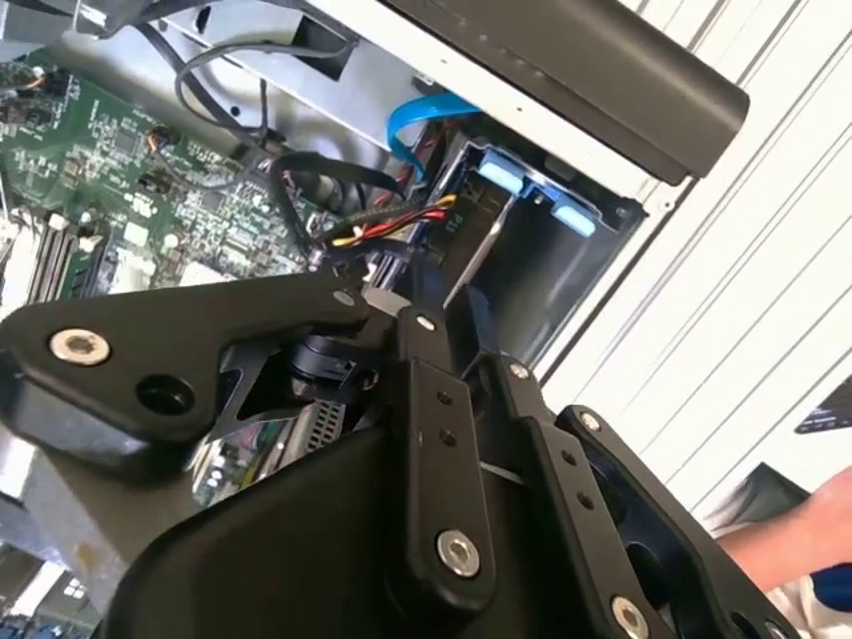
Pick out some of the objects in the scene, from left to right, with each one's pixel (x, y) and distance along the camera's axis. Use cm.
green circuit board: [76, 157]; 32.2 cm
black cable: [149, 32]; 28.7 cm
black cable: [183, 76]; 23.2 cm

